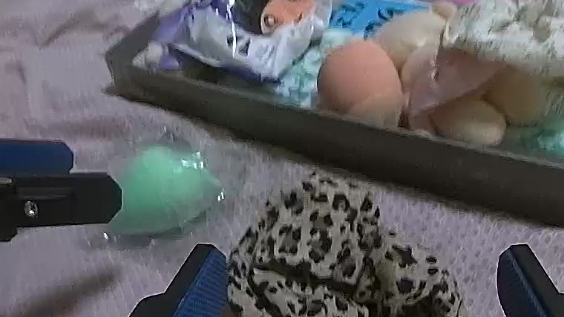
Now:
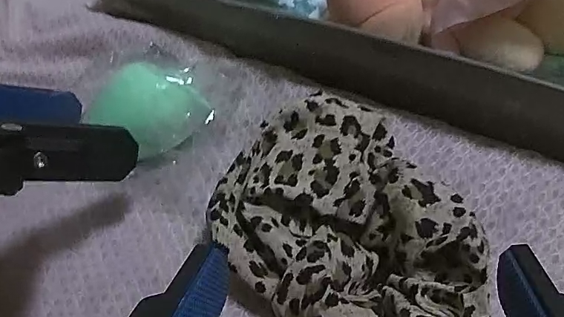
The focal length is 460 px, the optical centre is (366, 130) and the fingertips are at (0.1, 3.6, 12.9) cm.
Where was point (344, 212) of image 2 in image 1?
[338, 274]
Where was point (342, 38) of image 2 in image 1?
[331, 125]
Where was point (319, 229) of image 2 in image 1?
[317, 289]
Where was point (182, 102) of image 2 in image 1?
[196, 183]
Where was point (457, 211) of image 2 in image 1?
[431, 271]
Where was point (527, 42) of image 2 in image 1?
[491, 119]
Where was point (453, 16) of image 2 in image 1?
[426, 100]
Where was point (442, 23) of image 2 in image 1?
[417, 106]
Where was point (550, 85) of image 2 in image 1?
[511, 156]
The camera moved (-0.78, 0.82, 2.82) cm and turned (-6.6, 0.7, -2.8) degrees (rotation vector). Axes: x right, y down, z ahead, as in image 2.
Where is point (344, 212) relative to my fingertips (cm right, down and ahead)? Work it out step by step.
Match in image 1: (338, 274)
Lens distortion: too large to triangulate
Depth by eye ≈ 14.2 cm
Right of the camera = (x - centre x) · depth / focal length = (344 - 366) · 14.2 / 460 = -0.7 cm
Down from the camera = (y - centre y) · depth / focal length = (212 - 130) · 14.2 / 460 = 2.5 cm
From the fingertips = (right, down, depth) - fingertips = (-0.7, 2.5, 14.2) - (0.1, 3.6, 12.9) = (-0.8, -1.1, 1.3) cm
Between the fingers? no
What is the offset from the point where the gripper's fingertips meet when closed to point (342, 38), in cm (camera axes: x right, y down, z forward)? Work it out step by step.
Match in image 1: (331, 125)
Lens distortion: small
With the camera's turn undone = (331, 125) rotated by (6.6, -0.7, 2.8) degrees = (327, 70)
Parallax in y = 70 - 38 = 32 px
Pixels from centre = 70 - 130 = -60 px
Depth = (focal length · move down - pixels from centre · move ahead) / parallax = (460 · 0.82 - (-60) · 2.82) / 32 = (377.2 - (-169.2)) / 32 = 546.4 / 32 = 17.1 cm
Right of the camera = (x - centre x) · depth / focal length = (342 - 366) · 17.1 / 460 = -0.9 cm
Down from the camera = (y - centre y) · depth / focal length = (38 - 130) · 17.1 / 460 = -3.4 cm
From the fingertips = (right, down, depth) - fingertips = (-0.9, -3.4, 17.1) - (0.1, 3.6, 12.9) = (-1.0, -7.0, 4.2) cm
Between the fingers? no
